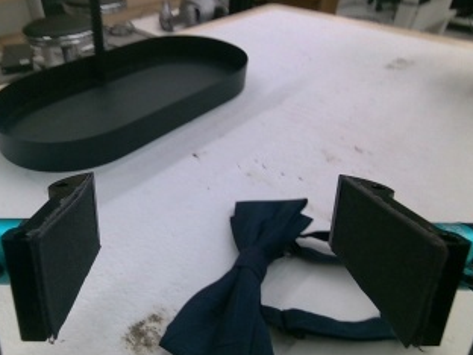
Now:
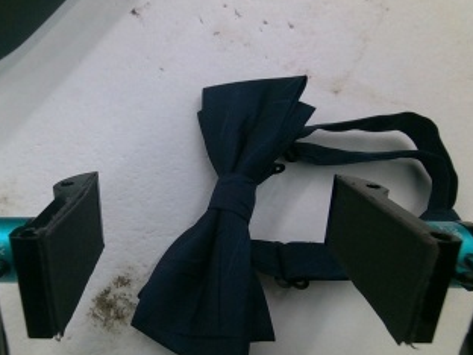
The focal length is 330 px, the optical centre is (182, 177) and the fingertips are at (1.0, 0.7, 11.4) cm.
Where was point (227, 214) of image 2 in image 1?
[246, 270]
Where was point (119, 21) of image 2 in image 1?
[183, 158]
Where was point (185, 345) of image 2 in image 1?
out of view
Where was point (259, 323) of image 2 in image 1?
[263, 351]
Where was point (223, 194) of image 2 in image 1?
[244, 258]
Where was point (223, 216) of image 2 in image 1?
[242, 271]
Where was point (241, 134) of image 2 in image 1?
[261, 226]
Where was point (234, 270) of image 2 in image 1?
[247, 307]
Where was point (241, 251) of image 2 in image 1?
[253, 296]
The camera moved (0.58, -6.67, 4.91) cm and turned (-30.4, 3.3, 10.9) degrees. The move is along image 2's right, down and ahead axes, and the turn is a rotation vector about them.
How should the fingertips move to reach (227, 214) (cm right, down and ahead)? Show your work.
Match in image 1: (246, 270)
Lens distortion: small
Corrected for the turn = (246, 270) rotated by (30.4, -3.3, -10.9) degrees = (226, 80)
Disparity in y = 80 - 214 = -134 px
Pixels from centre = 80 - 177 = -97 px
Depth = (focal length * move down - pixels from centre * move ahead) / disparity = (330 * (-6.67) - (-97) * 4.91) / (-134) = (-2201.1 - (-476.27)) / (-134) = -1724.83 / (-134) = 12.9 cm
Right of the camera = (x - centre x) * depth / focal length = (227 - 182) * 12.9 / 330 = 1.8 cm
Down from the camera = (y - centre y) * depth / focal length = (214 - 177) * 12.9 / 330 = 1.4 cm
Offset = (right, down, depth) - fingertips = (1.8, 1.4, 12.9) - (1.0, 0.7, 11.4) = (0.8, 0.7, 1.5) cm
If I closed now, would that point be between the fingertips? maybe
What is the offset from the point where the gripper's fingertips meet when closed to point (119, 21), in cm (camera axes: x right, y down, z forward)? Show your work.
Match in image 1: (183, 158)
Lens distortion: small
Corrected for the turn = (183, 158) rotated by (30.4, -3.3, -10.9) degrees = (138, -40)
Disparity in y = -40 - 21 = -61 px
Pixels from centre = -40 - 177 = -217 px
Depth = (focal length * move down - pixels from centre * move ahead) / disparity = (330 * (-6.67) - (-217) * 4.91) / (-61) = (-2201.1 - (-1065.47)) / (-61) = -1135.63 / (-61) = 18.6 cm
Right of the camera = (x - centre x) * depth / focal length = (119 - 182) * 18.6 / 330 = -3.6 cm
Down from the camera = (y - centre y) * depth / focal length = (21 - 177) * 18.6 / 330 = -8.8 cm
Offset = (right, down, depth) - fingertips = (-3.6, -8.8, 18.6) - (1.0, 0.7, 11.4) = (-4.6, -9.5, 7.2) cm
If I closed now, would that point be between the fingertips? no
